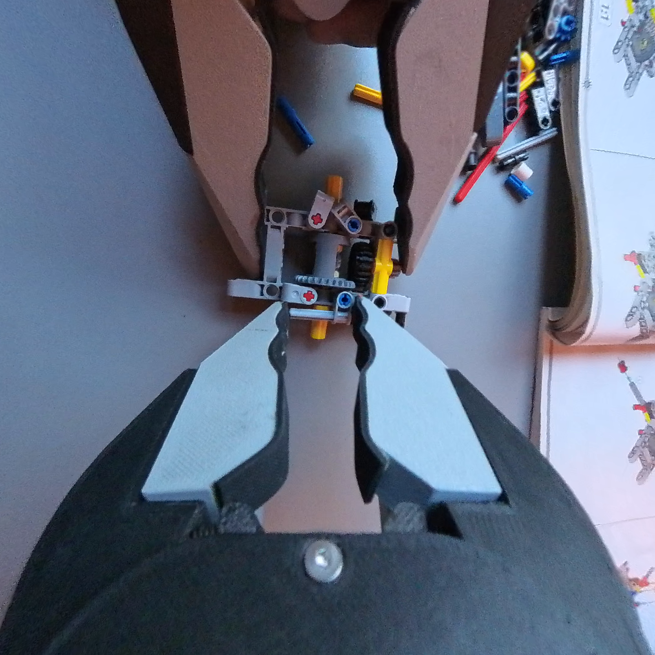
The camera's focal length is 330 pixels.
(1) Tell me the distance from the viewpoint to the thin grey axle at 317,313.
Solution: 6 inches
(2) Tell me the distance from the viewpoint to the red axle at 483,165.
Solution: 7 inches
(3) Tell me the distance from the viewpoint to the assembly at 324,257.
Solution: 6 inches
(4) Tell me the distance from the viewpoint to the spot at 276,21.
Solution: 6 inches
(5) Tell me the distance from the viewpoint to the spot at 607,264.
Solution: 7 inches
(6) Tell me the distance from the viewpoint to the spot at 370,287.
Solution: 6 inches
